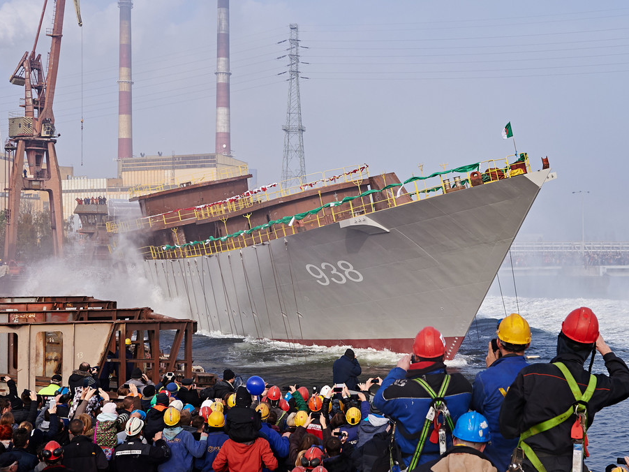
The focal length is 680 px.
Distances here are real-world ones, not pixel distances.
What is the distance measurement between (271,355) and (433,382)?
63.7 feet

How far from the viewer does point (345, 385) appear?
29.7 ft

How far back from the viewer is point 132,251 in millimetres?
36383

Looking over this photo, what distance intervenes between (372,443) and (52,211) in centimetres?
5339

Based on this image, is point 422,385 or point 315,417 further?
point 315,417

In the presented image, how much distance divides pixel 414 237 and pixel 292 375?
5367 millimetres

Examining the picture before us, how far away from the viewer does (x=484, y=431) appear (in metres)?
4.18

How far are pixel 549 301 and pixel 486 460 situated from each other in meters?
53.4

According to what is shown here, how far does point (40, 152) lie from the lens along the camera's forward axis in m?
53.3

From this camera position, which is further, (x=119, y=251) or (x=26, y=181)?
(x=26, y=181)

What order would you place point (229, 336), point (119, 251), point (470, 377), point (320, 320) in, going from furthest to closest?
point (119, 251) > point (229, 336) > point (320, 320) > point (470, 377)

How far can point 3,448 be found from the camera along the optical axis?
6451 millimetres

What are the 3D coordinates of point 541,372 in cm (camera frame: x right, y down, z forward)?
(135, 81, 401)

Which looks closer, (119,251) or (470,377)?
(470,377)

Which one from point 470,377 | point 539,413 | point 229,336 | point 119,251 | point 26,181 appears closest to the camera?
point 539,413

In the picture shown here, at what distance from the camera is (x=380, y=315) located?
21582 millimetres

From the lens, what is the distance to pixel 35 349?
12.4 metres

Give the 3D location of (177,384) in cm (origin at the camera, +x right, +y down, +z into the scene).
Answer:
(-190, 207, 957)

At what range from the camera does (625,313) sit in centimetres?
4047

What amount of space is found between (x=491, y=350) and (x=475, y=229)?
48.0ft

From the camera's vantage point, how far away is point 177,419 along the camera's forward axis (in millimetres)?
6446

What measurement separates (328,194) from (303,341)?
582 cm

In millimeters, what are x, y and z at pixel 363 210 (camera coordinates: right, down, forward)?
(1680, -874, 23362)
